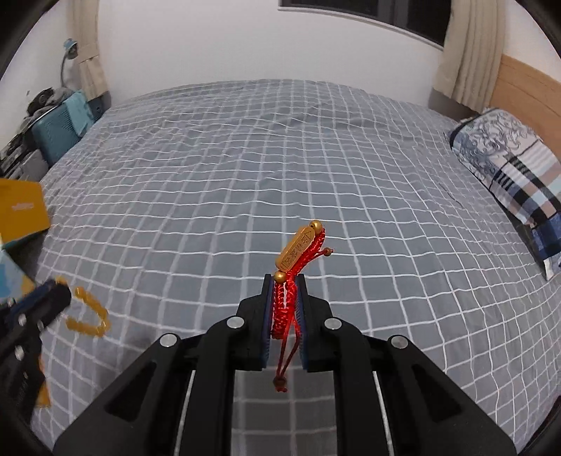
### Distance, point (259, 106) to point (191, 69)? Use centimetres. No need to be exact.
~47 centimeters

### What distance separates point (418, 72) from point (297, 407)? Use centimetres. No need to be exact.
~124 centimeters

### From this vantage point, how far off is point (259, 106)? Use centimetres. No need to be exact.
~66 centimeters

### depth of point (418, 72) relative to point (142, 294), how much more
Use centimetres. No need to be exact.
~46 centimeters

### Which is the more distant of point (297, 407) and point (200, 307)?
Point (200, 307)

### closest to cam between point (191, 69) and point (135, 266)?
Point (135, 266)

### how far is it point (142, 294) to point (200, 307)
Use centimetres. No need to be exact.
~9 centimeters

